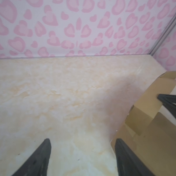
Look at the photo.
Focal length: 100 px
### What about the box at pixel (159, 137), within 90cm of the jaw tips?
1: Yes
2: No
1

